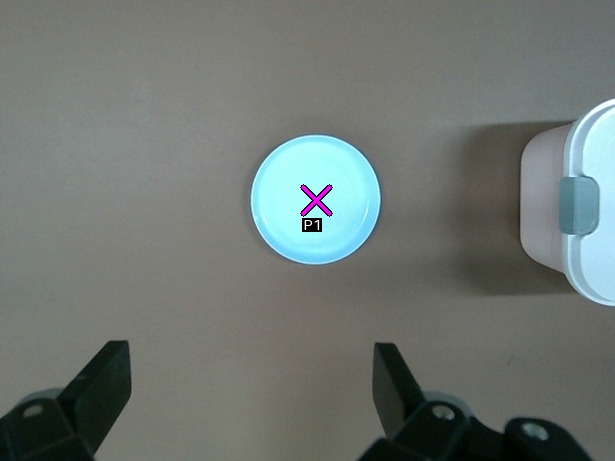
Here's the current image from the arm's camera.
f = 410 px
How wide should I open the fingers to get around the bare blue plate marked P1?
18.8 centimeters.
